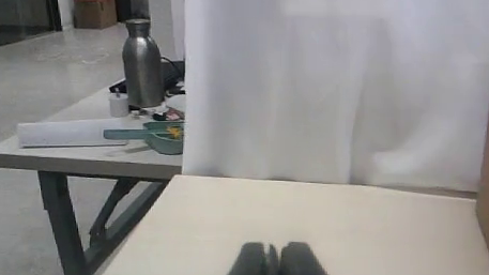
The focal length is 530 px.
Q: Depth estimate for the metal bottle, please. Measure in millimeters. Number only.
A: 938
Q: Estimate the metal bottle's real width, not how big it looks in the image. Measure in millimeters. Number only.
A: 64
